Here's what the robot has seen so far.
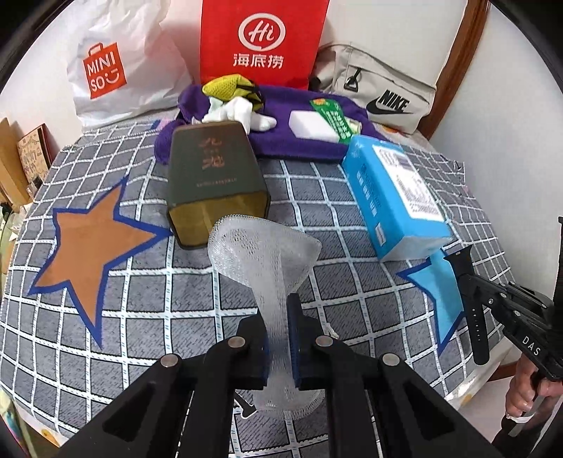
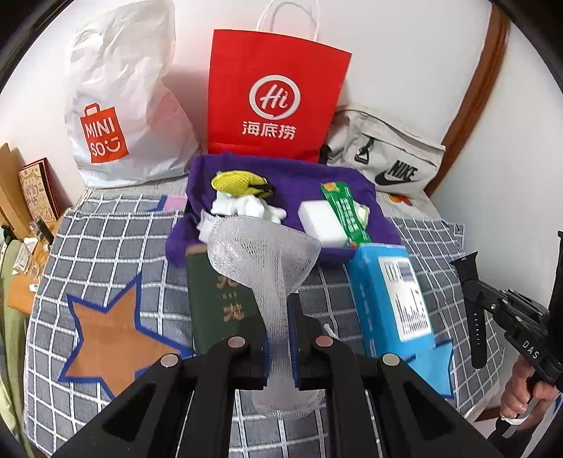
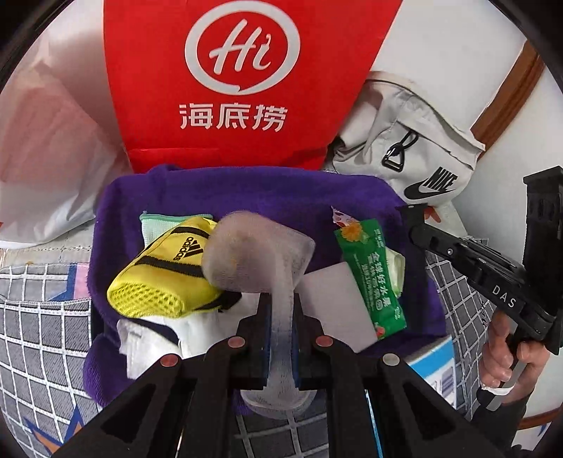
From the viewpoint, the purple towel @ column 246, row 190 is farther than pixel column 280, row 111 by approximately 5.0 cm.
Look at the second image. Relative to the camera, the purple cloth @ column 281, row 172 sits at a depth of 40.2 cm.
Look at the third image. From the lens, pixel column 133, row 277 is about 9.2 cm away.
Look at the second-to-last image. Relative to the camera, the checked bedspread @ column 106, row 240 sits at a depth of 25.5 cm.
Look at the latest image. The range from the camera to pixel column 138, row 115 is 13.6 cm.
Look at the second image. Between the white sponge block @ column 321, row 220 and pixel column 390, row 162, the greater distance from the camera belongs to pixel column 390, row 162.
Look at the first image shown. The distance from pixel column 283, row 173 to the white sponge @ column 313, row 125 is 10.1 cm.
